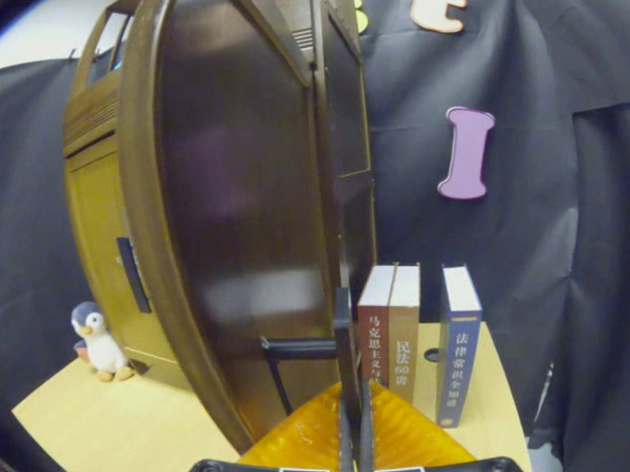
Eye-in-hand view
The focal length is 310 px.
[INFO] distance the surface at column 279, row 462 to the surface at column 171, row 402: 65.7 centimetres
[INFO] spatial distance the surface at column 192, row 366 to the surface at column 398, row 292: 36.0 centimetres
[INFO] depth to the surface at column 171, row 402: 53.0 centimetres
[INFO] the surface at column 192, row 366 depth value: 9.4 centimetres
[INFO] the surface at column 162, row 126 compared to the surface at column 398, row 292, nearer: the surface at column 162, row 126
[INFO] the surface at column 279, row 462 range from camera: 6.6 centimetres
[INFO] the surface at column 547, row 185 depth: 72.5 centimetres
